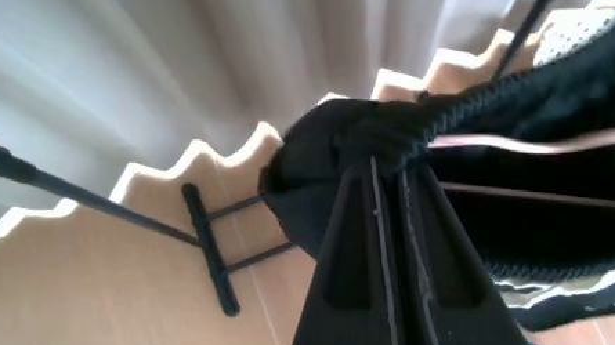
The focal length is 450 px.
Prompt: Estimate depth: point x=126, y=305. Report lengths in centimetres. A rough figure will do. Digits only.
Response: 138

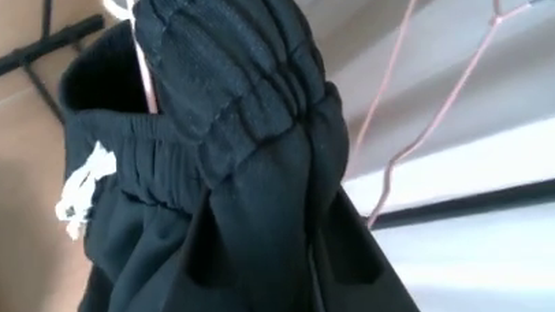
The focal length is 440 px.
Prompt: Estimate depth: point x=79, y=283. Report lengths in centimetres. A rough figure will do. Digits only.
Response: 118

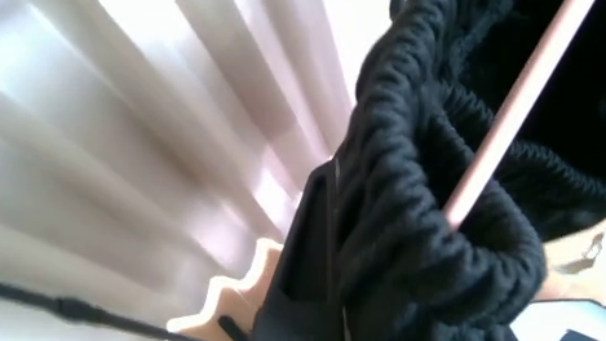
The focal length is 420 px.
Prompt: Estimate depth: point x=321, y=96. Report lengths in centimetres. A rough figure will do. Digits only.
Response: 123

